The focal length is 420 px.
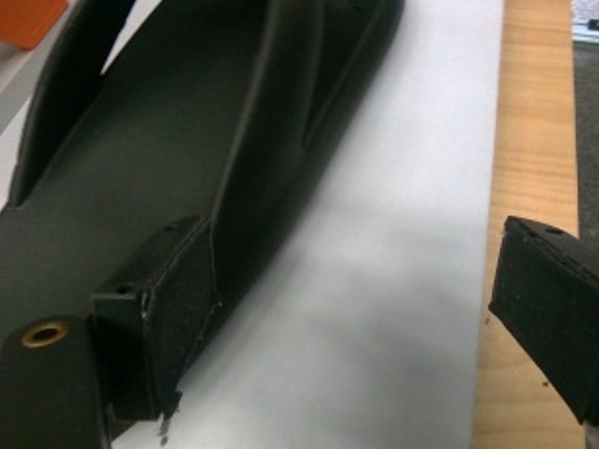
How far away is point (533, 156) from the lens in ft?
0.627

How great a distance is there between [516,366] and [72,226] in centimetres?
16.4

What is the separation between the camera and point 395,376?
13.7 centimetres

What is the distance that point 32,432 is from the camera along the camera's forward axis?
1.93 inches

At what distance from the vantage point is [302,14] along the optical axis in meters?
0.146

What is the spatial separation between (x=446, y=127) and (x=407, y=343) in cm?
9.6

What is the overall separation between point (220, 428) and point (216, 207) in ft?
0.231

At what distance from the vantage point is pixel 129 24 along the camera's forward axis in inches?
9.29

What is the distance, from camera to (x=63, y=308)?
12.2 centimetres

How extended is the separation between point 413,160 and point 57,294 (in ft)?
0.451

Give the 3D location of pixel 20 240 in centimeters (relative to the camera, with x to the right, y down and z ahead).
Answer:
(-9.6, 0.5, 14.7)

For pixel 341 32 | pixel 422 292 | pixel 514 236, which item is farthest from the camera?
pixel 341 32

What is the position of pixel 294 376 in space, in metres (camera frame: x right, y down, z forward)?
(-0.001, 0.050, 0.140)

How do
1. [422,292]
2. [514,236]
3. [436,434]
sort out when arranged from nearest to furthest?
1. [514,236]
2. [436,434]
3. [422,292]

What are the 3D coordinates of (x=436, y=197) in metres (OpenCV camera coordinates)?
(0.055, -0.011, 0.167)

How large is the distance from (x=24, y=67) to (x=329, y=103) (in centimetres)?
16.0

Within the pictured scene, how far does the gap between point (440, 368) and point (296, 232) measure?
71 millimetres

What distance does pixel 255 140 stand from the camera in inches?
5.28

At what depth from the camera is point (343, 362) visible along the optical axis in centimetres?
14.1

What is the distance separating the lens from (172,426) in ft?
0.448

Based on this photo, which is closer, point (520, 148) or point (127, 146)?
point (127, 146)

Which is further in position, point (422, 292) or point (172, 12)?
point (172, 12)

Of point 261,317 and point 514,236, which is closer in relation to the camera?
point 514,236
